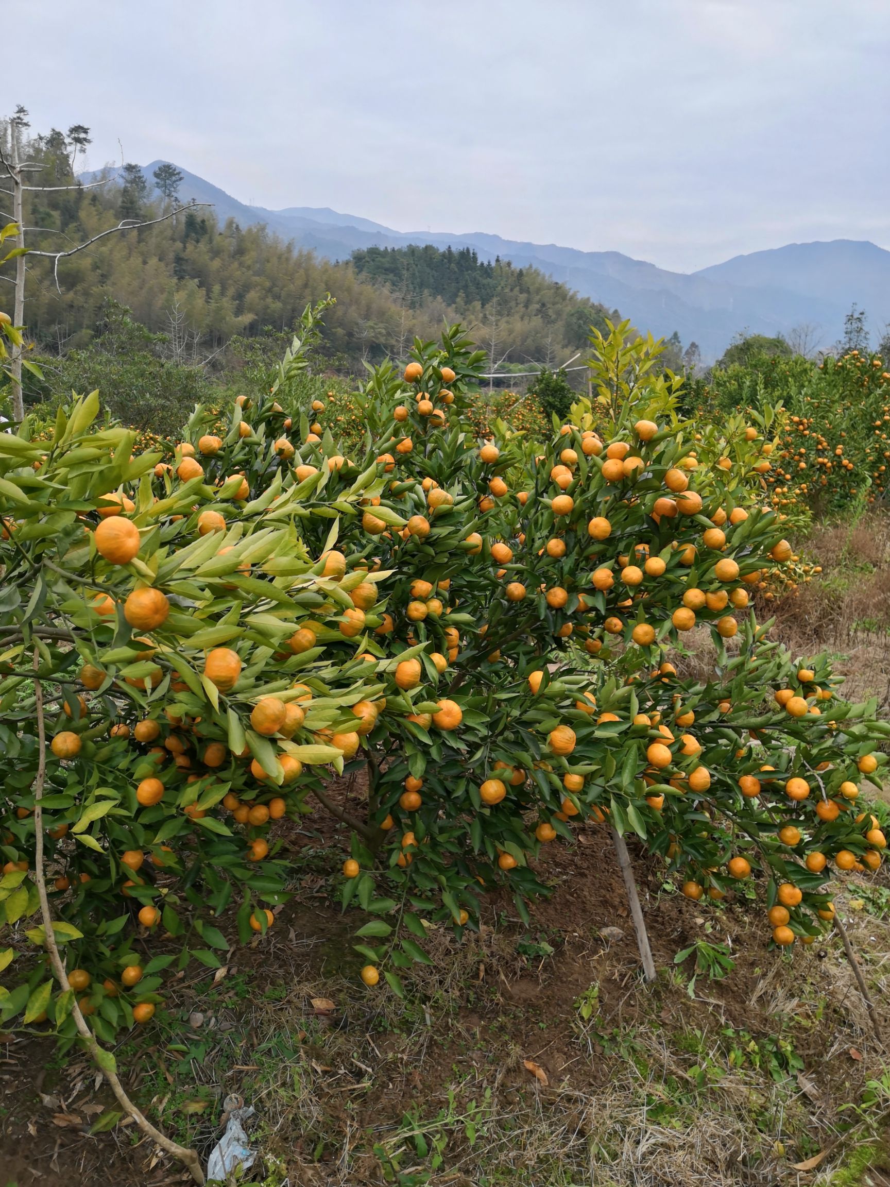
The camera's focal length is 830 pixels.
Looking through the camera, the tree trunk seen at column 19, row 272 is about 3.72 m away.
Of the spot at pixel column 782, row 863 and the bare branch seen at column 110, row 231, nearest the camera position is the spot at pixel column 782, row 863.
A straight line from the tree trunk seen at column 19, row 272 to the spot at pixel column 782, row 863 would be 3.85 m long.
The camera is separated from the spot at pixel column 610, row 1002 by 2.34 m.
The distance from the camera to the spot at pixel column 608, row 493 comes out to 2.04 m.
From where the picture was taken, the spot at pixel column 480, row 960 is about 2.41 m away.
